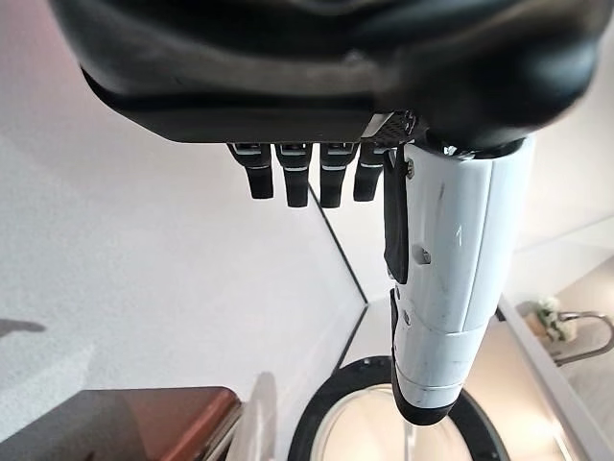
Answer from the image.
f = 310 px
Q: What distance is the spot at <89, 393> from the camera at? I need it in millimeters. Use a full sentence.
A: Seen from the camera, the spot at <89, 393> lies at a depth of 498 millimeters.
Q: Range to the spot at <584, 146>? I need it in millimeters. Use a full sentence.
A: The distance from the camera to the spot at <584, 146> is 1124 millimeters.
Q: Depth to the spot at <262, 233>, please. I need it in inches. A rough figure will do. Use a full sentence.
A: The spot at <262, 233> lies at roughly 45 inches from the camera.
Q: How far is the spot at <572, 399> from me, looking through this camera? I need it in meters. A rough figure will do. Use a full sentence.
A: In this image, the depth of the spot at <572, 399> is roughly 0.52 meters.
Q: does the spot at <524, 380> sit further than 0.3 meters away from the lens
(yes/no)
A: yes
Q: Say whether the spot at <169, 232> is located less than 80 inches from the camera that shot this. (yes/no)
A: yes
